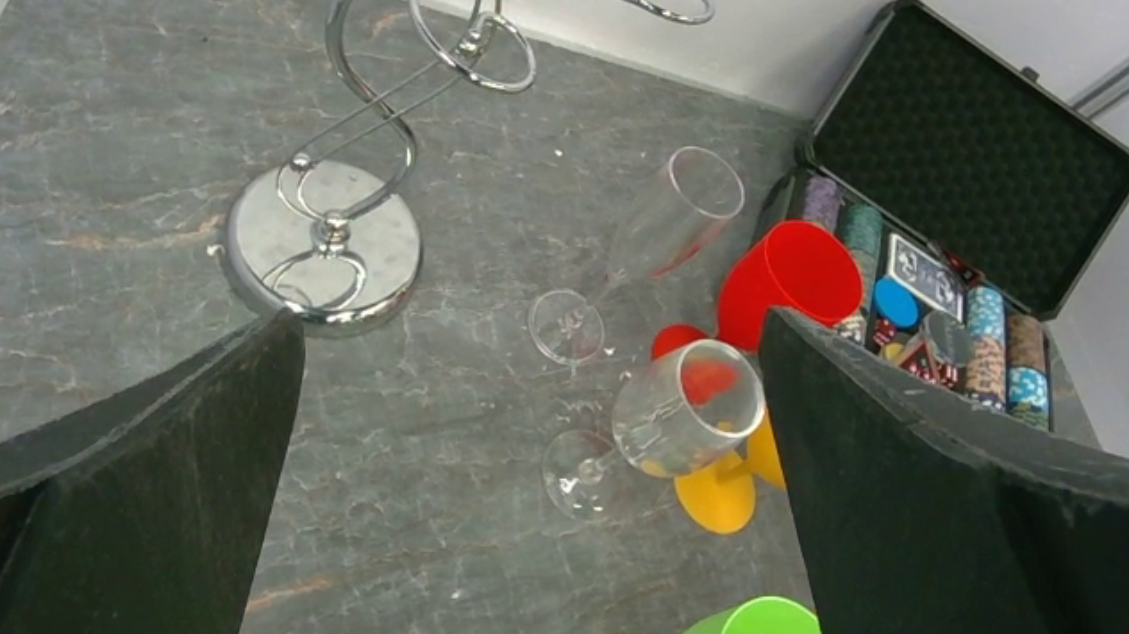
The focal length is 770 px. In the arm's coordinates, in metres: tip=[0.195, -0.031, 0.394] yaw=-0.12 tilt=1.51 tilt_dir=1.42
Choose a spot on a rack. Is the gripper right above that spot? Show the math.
Rack: at (320, 233)
Going straight down, the gripper lands at: (283, 628)
Gap right in the picture ~ -0.023 m (as if seen from straight overhead; perspective puts the point's pixel right of the landing spot)
Gap up in the picture ~ 0.252 m
Picture right, in the arm's axes = (cos(yaw), sin(yaw)) = (cos(-0.12), sin(-0.12)) = (0.993, -0.120)
Picture up, in the arm's axes = (-sin(yaw), cos(yaw)) = (0.120, 0.993)
Move = gap right * picture right + gap up * picture up = -0.023 * (0.993, -0.120) + 0.252 * (0.120, 0.993) = (0.007, 0.253) m
Target = tip + move = (0.195, -0.031) + (0.007, 0.253) = (0.202, 0.222) m
Distance to move = sqrt(0.007**2 + 0.253**2) = 0.253 m
Lined up (within 0.02 m)? 0.253 >= 0.02, so no
